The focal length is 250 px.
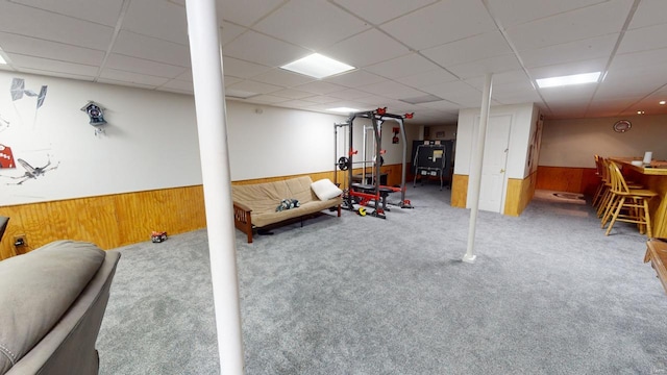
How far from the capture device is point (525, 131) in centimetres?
459

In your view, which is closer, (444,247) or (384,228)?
(444,247)

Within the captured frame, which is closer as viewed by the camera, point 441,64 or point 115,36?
point 115,36

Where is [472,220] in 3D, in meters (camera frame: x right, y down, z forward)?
(1.63, 0.38, 2.89)

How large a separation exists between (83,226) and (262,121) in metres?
3.04

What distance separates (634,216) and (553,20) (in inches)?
188

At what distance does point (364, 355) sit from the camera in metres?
1.63

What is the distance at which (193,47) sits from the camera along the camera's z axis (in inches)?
35.4

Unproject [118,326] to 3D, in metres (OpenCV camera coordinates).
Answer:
(-1.66, 1.07, 1.91)

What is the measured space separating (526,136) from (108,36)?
5934mm

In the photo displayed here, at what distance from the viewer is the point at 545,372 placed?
1512mm

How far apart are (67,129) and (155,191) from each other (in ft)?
3.88

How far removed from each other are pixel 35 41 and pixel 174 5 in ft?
4.61

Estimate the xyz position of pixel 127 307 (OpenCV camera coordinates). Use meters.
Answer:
(-1.77, 1.04, 2.12)

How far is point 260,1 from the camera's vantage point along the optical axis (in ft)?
4.66

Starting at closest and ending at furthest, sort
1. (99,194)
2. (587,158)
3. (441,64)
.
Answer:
(441,64), (99,194), (587,158)

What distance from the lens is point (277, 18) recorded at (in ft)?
5.26

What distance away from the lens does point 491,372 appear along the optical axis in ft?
4.95

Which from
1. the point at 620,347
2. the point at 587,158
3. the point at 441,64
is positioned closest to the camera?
the point at 620,347

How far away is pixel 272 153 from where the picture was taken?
16.6 feet

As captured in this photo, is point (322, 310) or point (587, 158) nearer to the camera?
point (322, 310)

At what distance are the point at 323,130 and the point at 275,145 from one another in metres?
1.44

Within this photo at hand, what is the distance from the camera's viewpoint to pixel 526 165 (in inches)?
191
